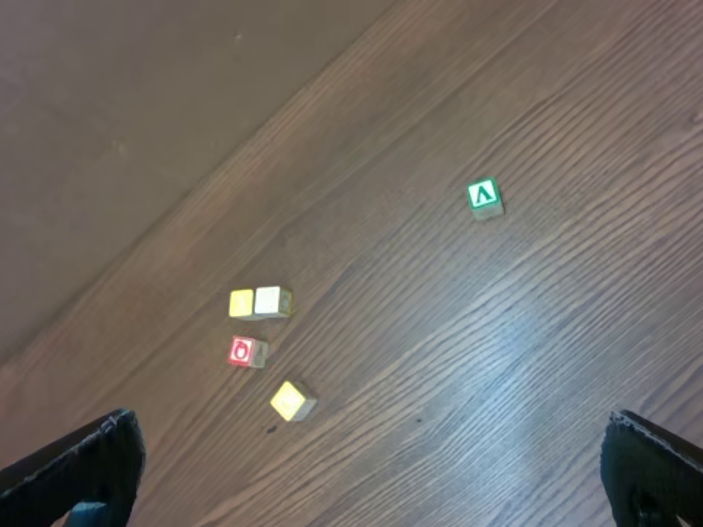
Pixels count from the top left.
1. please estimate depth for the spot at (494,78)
53.0cm
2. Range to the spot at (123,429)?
9.0cm
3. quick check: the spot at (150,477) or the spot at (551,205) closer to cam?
The spot at (551,205)
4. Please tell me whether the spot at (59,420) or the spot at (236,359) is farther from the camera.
The spot at (59,420)
